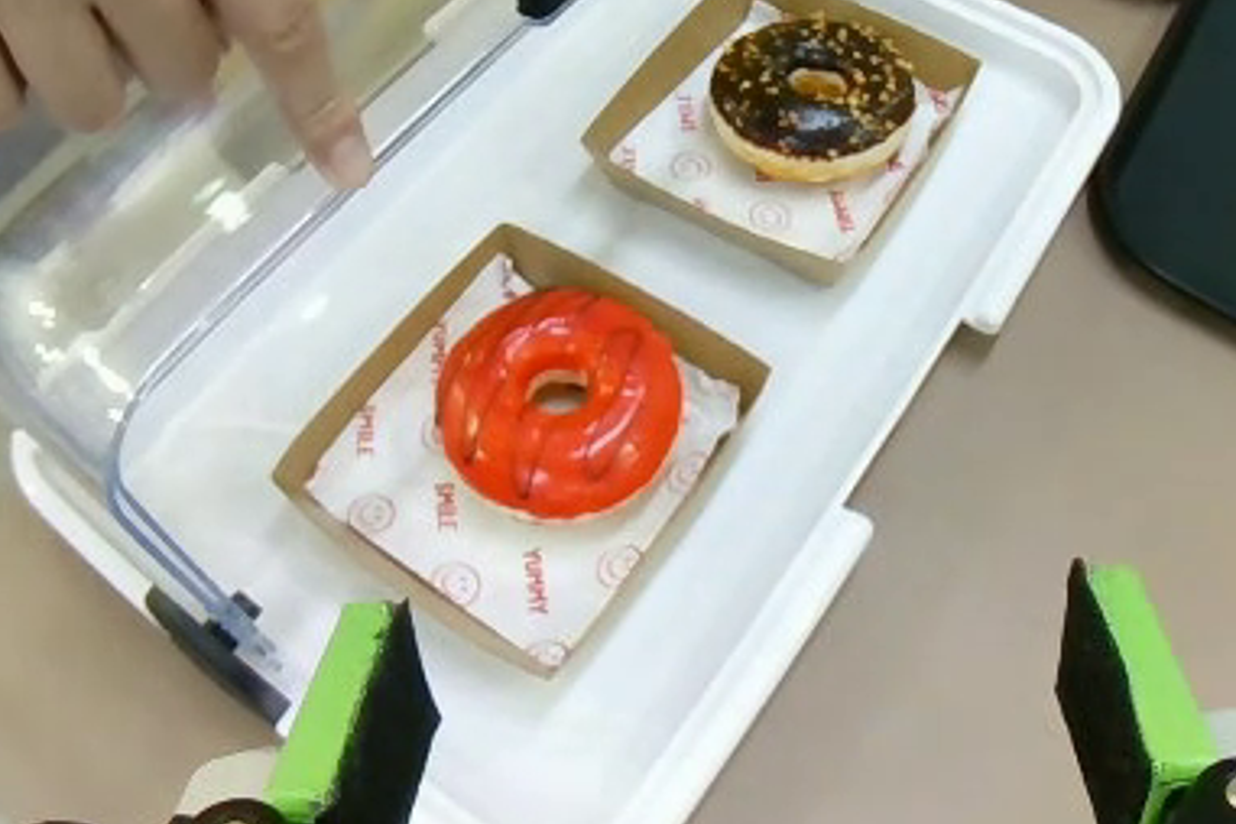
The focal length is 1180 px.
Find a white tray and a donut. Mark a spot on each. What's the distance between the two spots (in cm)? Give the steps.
White tray: pixel (569, 776), depth ≈ 37.5 cm
Donut: pixel (546, 465), depth ≈ 40.4 cm
Gap in the image plane ≈ 10.5 cm
Depth gap = 40.4 - 37.5 = 2.9 cm
Straight-line distance = sqrt(gap in the image plane^2 + depth gap^2) = sqrt(10.5^2 + 2.9^2) = 10.9 cm
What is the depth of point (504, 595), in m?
0.41
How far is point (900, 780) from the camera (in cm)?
37.5
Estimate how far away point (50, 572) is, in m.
0.42
